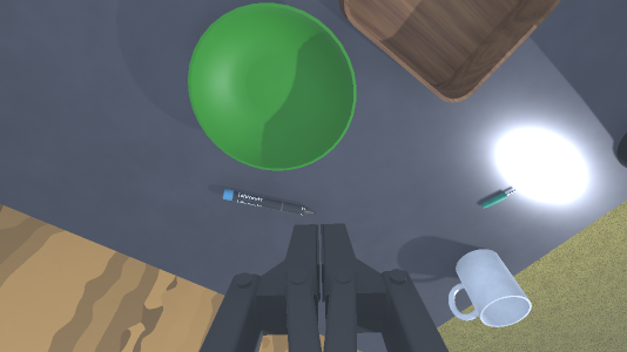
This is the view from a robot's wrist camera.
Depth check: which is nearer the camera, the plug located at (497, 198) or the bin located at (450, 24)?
The bin.
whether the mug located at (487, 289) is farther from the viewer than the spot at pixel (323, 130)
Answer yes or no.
yes
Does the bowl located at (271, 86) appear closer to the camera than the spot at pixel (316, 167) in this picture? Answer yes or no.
yes
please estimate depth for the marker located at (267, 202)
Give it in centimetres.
Roughly 45.6 cm.
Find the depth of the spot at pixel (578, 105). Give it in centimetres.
I'd say 40.2 cm.
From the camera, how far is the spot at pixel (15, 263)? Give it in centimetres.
Its depth is about 54.6 cm.
